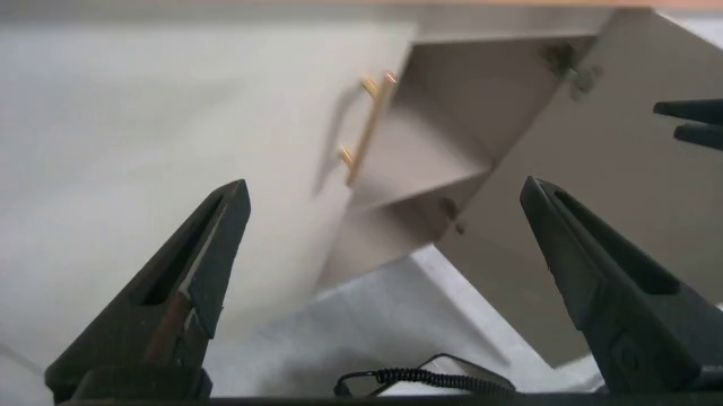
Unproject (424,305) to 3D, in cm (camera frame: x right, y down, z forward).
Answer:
(16.8, 25.6, 96.8)

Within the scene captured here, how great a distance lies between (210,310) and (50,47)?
5.59 inches

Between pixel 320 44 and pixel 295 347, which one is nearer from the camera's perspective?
pixel 320 44

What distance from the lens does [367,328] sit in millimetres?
884

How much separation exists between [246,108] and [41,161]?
11.0 cm

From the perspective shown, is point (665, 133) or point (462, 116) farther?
point (462, 116)

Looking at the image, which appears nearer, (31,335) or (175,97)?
(175,97)

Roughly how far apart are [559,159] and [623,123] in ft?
0.370

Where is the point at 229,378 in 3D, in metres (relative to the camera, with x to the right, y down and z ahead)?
(-0.261, 0.342, 0.732)

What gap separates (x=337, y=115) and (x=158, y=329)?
243 millimetres

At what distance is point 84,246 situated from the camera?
0.821 ft

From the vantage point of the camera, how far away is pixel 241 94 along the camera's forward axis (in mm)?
222

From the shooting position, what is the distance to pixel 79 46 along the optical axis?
0.518 feet

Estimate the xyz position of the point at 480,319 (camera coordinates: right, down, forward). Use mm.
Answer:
(331, 309, 1010)

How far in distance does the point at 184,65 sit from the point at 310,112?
9.7 cm

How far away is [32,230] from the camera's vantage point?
217 mm

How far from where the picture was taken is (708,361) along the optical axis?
0.065 m

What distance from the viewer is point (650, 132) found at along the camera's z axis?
1.742 feet

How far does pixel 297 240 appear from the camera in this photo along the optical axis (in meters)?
0.447

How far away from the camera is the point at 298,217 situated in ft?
1.306

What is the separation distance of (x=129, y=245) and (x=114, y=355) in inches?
9.65

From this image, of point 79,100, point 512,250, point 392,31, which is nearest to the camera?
point 79,100

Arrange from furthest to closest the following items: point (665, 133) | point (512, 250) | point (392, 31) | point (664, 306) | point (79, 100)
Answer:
point (512, 250) → point (665, 133) → point (392, 31) → point (79, 100) → point (664, 306)
